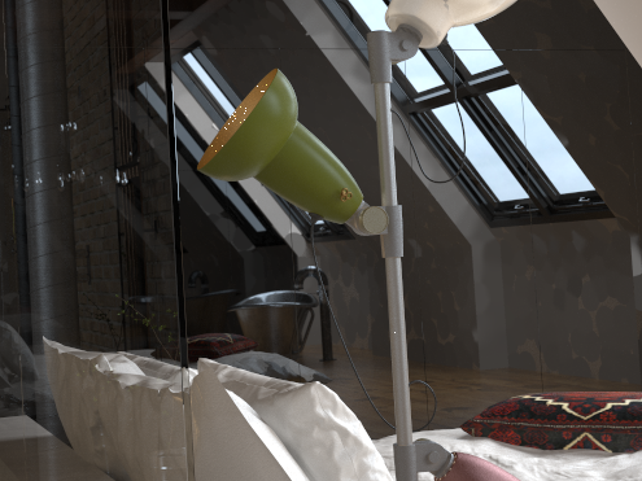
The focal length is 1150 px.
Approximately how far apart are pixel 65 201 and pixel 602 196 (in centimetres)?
453

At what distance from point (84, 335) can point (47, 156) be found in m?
0.44

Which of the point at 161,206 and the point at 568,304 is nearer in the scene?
the point at 161,206

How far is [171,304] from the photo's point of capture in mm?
1440

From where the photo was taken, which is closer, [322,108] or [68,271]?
[68,271]

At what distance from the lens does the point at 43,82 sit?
7.34ft

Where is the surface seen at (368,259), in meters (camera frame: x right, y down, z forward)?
(0.23, 0.09, 5.62)

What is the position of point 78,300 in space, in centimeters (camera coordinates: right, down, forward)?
(-43, 11, 201)

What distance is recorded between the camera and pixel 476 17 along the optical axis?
5.62ft

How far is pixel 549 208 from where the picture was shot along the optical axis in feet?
19.8

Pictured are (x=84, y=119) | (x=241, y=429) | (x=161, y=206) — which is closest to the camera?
(x=161, y=206)

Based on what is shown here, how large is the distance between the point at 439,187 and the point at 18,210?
3.42 meters

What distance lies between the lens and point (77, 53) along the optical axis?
1.92 meters

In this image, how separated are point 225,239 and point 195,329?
1.45 ft

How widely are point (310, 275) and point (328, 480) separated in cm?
332

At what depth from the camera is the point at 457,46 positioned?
585 cm

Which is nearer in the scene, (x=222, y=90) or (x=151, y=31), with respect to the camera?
(x=151, y=31)

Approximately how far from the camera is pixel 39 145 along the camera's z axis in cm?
231

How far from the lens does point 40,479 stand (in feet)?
8.20

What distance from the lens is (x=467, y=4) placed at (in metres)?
1.68

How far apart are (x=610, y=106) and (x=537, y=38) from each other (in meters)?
0.56

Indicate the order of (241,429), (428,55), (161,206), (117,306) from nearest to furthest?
(161,206) < (117,306) < (241,429) < (428,55)

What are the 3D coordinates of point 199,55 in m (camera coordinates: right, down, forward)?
(-0.57, -0.87, 5.32)
